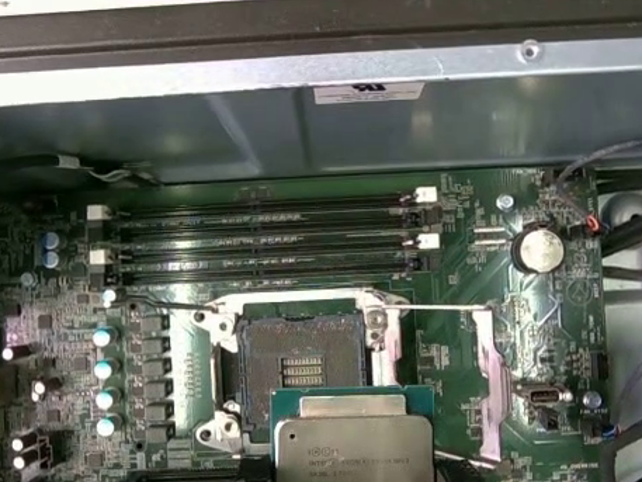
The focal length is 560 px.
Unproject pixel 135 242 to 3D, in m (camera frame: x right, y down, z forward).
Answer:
(-0.087, 0.001, 0.262)

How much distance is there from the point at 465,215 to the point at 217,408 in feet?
0.481

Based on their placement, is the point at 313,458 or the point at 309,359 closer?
the point at 313,458

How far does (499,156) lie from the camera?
0.245m

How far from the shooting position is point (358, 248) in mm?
260

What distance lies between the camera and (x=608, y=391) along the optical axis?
255 millimetres

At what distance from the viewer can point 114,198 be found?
26.5 cm

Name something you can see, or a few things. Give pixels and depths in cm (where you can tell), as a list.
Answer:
- cpu cover [486,377]: 25.7 cm
- thin wire lever [439,307]

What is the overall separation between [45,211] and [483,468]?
0.791 feet

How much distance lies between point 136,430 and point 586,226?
0.230 meters

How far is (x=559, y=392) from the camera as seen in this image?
243 mm

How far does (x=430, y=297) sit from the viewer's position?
260 millimetres

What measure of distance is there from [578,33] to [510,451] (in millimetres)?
201

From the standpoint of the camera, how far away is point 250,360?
0.257 m

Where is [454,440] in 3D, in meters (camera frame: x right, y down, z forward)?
(0.063, 0.094, 0.256)

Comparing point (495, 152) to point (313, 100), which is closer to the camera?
point (313, 100)

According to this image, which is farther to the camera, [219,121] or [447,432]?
[447,432]

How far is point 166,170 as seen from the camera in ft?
0.806
